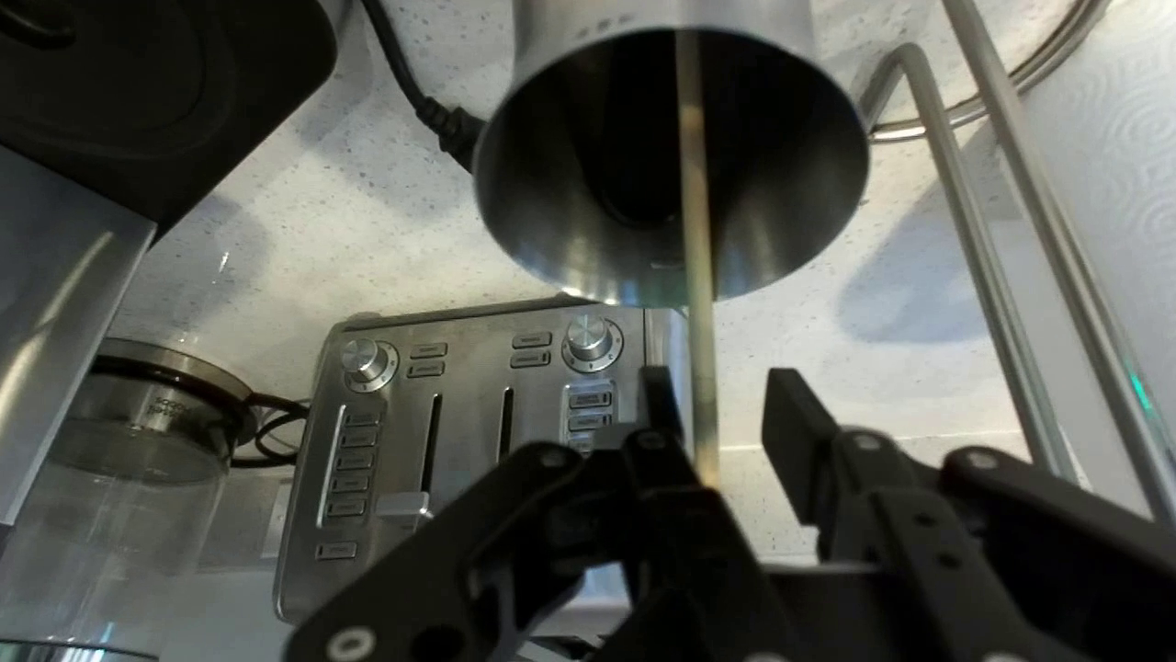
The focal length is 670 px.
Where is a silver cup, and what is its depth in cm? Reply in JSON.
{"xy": [597, 248], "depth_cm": 17.8}
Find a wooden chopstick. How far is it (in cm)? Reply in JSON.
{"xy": [695, 211], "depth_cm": 17.0}
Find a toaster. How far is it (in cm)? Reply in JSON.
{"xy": [469, 368], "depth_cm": 42.1}
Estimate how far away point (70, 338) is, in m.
0.288
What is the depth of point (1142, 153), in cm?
24.4
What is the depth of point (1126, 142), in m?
0.249
